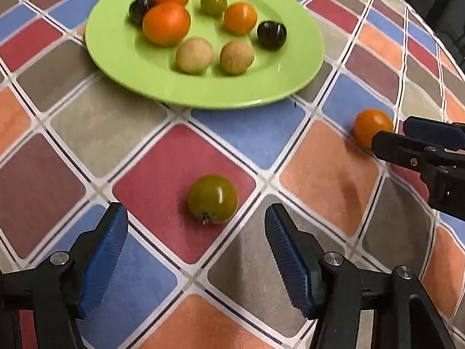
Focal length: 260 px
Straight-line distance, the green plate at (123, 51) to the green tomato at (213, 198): fourteen centimetres.
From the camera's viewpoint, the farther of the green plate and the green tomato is the green plate.
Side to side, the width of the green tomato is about three centimetres.
